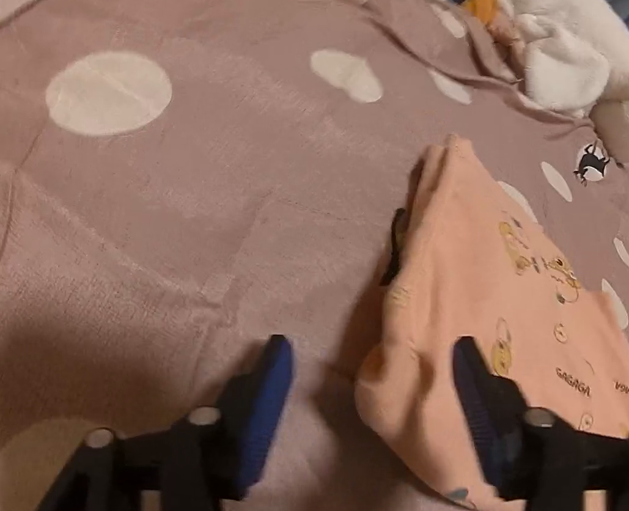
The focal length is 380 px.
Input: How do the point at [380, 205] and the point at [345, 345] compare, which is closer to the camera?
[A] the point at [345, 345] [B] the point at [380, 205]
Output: [A] the point at [345, 345]
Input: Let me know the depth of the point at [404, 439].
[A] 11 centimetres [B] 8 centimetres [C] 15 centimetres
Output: [A] 11 centimetres
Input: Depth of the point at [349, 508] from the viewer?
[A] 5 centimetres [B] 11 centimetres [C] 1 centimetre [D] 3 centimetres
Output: [B] 11 centimetres
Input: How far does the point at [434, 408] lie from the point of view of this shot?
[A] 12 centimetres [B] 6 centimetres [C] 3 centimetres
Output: [A] 12 centimetres
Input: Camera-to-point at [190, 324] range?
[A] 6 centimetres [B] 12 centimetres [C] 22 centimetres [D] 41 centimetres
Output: [B] 12 centimetres
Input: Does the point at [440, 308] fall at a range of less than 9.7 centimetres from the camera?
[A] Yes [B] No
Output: [B] No
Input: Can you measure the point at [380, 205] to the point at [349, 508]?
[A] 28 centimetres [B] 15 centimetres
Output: [B] 15 centimetres
